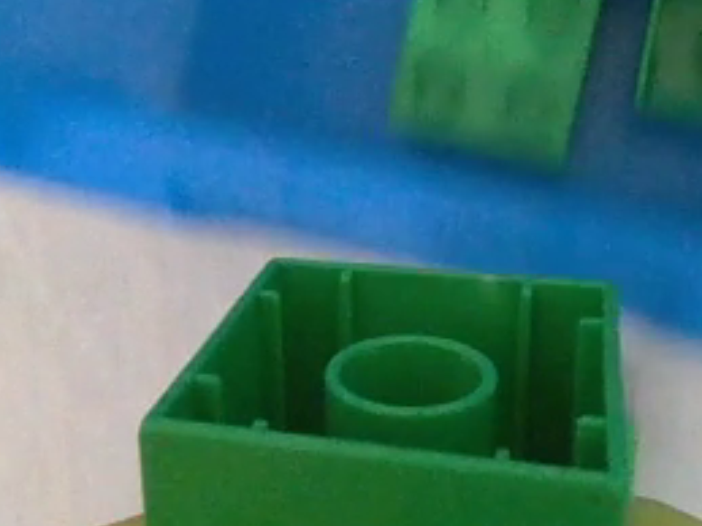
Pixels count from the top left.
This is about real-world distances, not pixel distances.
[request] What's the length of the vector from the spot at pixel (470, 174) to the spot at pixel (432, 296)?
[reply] Approximately 10.2 centimetres.
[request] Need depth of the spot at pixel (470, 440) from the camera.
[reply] Approximately 8.1 centimetres.
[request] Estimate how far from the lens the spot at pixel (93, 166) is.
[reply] Approximately 16.4 centimetres.
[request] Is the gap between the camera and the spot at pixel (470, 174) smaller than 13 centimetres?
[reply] No.
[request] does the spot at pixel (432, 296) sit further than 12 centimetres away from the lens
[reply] No.
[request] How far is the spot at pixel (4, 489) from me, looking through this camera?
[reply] Approximately 22.6 centimetres.
